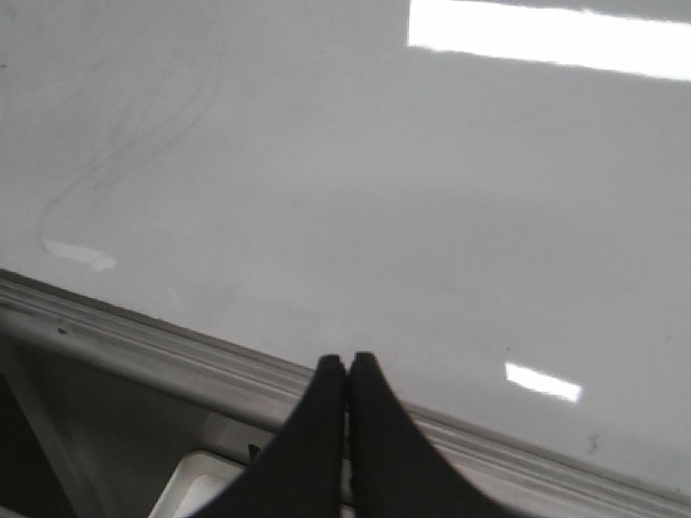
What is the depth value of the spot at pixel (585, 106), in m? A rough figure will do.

Maybe 0.16 meters.

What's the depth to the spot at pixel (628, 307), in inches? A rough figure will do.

6 inches from the camera.

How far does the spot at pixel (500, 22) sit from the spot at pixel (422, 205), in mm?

Approximately 62 millimeters.

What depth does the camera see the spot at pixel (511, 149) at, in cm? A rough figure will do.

Close to 16 centimeters.

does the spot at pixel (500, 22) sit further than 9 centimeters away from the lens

Yes.

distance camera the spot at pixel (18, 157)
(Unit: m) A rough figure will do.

Somewhere near 0.20 meters.

